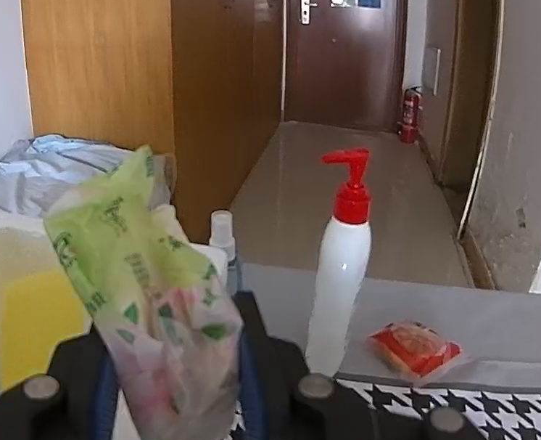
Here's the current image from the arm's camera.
Operator: How far back from the lens is the spot at (393, 287)? Use m. A rough figure will do.
Robot: 0.5 m.
Operator: what is distance of the spot at (210, 6) to the camera
Use m. A rough figure will do.
Robot: 1.6 m.
Operator: Which one's nearer, the spot at (494, 318) or the spot at (22, 110)?
Robot: The spot at (494, 318).
